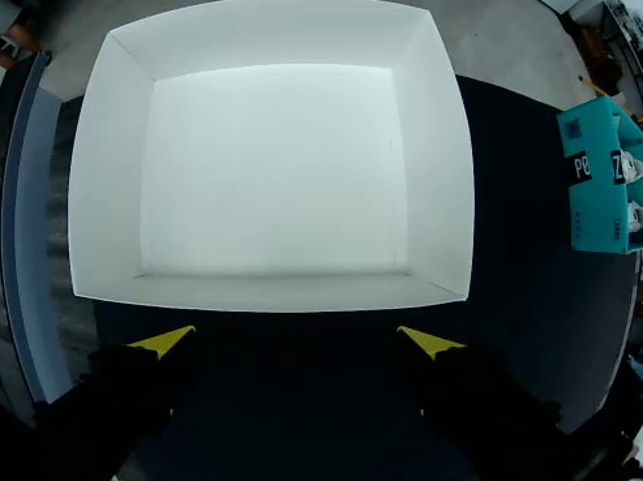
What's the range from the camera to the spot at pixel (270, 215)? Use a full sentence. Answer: The spot at pixel (270, 215) appears at a camera distance of 340 millimetres.
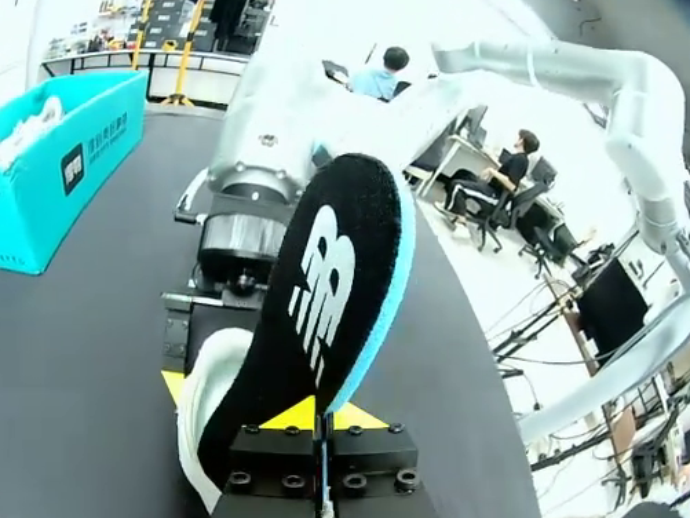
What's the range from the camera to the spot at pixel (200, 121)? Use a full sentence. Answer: The spot at pixel (200, 121) appears at a camera distance of 628 millimetres.
